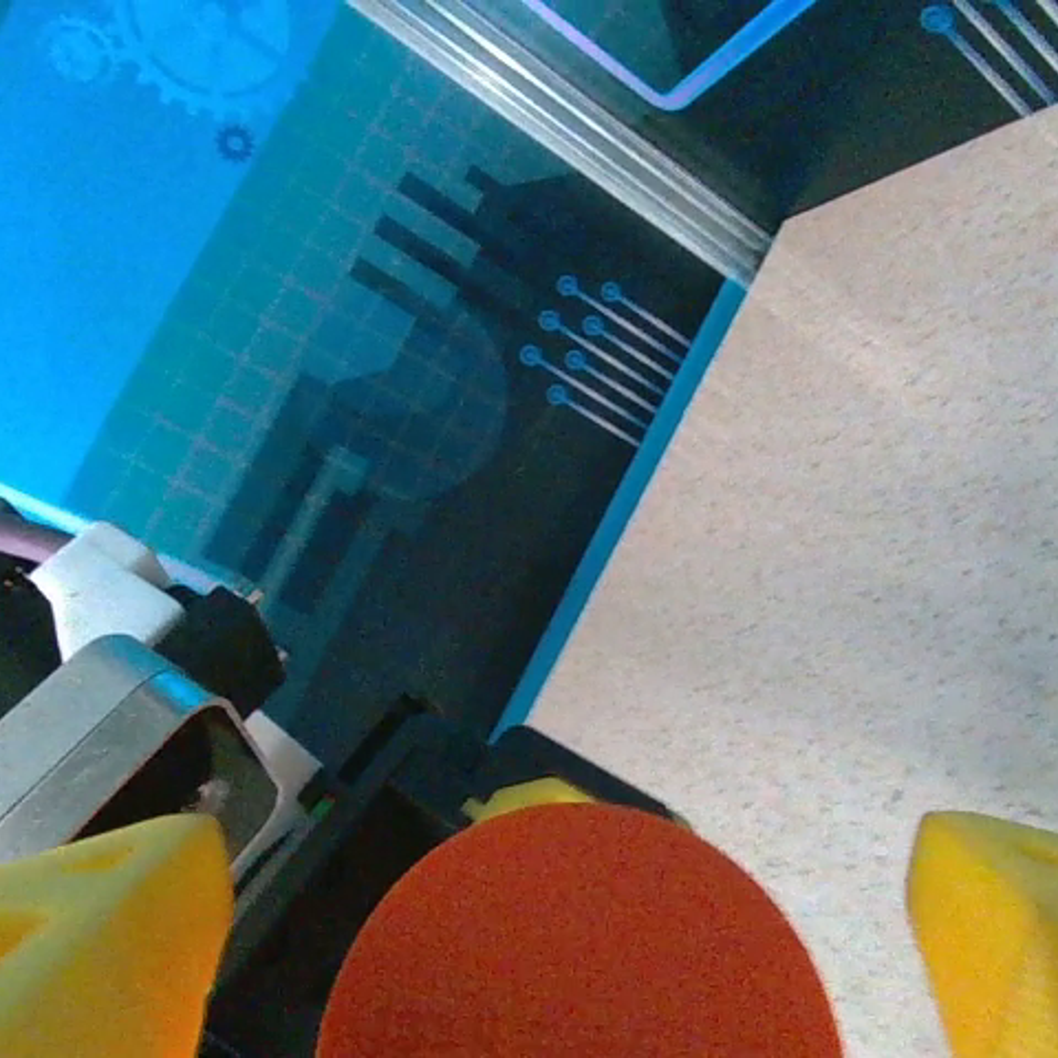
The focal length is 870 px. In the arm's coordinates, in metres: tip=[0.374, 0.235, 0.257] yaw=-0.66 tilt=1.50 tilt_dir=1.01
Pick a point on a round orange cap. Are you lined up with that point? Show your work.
Round orange cap: pixel (585, 935)
Spot straight below the gripper: (567, 858)
Error right in the picture ≈ 0.000 m
Error up in the picture ≈ -0.008 m
Picture right, in the arm's axes = (cos(yaw), sin(yaw)) = (cos(-0.66), sin(-0.66)) = (0.790, -0.613)
Picture up, in the arm's axes = (-sin(yaw), cos(yaw)) = (0.613, 0.790)
Move = error right × picture right + error up × picture up = 0.000 × (0.790, -0.613) + (-0.008) × (0.613, 0.790) = (-0.005, -0.006) m
Target = tip + move = (0.374, 0.235) + (-0.005, -0.006) = (0.369, 0.229) m
Length of the move = √((-0.005)² + (-0.006)²) = 0.008 m
Lined up (within 0.02 m)? 0.008 < 0.02, so yes
